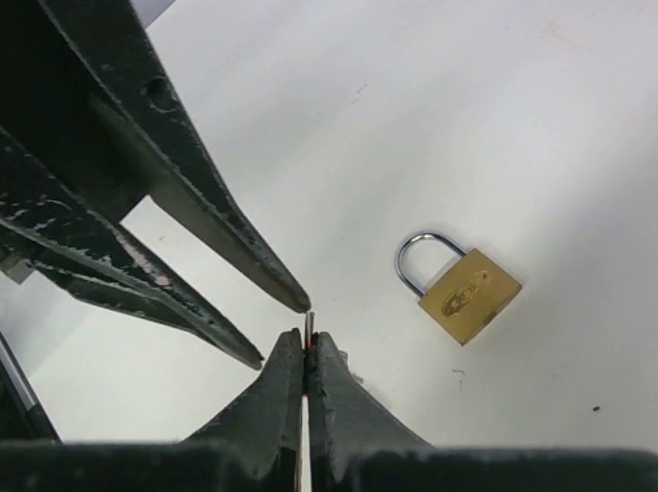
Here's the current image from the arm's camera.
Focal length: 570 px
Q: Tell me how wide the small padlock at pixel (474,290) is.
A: 0.065 m
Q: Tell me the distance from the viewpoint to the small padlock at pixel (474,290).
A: 0.451 m
